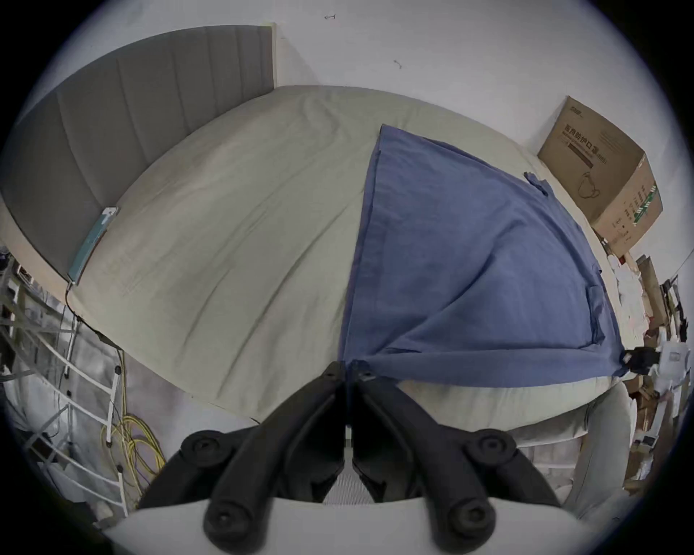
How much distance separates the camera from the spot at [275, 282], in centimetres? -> about 17.4 cm
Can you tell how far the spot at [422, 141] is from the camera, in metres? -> about 0.339 m
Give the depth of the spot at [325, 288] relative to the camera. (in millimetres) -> about 176 mm
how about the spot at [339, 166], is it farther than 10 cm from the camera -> yes
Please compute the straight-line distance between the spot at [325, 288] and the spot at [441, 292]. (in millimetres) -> about 107 mm
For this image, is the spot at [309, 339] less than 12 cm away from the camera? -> no
